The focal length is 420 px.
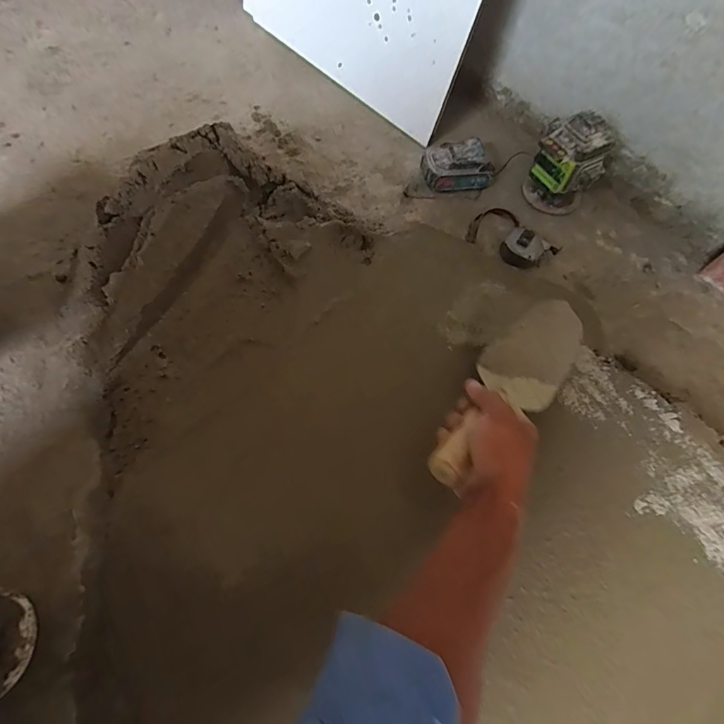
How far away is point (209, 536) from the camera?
1.606 ft

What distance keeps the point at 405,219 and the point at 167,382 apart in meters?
0.442

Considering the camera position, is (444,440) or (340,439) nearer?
(444,440)

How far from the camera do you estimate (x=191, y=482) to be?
49.3 cm

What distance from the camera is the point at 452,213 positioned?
0.691 m

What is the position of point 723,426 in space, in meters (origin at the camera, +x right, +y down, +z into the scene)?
(0.494, 0.088, 0.573)

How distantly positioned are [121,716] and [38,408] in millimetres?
355

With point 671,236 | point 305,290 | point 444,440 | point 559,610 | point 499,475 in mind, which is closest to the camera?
point 499,475

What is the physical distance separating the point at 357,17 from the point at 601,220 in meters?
0.543

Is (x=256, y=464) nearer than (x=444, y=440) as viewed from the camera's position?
No

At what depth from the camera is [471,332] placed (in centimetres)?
56.7

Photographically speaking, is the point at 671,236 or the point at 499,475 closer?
the point at 499,475

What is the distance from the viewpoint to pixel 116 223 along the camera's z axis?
1.656ft

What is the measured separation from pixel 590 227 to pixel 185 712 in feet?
2.779

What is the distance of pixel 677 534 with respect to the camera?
0.476 m

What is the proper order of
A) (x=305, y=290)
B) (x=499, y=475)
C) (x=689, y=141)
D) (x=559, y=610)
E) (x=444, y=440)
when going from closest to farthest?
1. (x=499, y=475)
2. (x=444, y=440)
3. (x=559, y=610)
4. (x=305, y=290)
5. (x=689, y=141)

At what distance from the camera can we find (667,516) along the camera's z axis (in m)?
0.483

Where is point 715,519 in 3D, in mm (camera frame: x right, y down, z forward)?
(411, 183, 486)

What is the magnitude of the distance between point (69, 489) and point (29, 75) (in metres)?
0.776

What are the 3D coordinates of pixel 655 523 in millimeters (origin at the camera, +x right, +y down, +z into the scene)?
(336, 185, 480)

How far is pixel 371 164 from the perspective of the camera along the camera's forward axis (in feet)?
2.404

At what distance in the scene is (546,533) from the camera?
47.0 cm

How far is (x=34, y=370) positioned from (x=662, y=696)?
2.627 ft
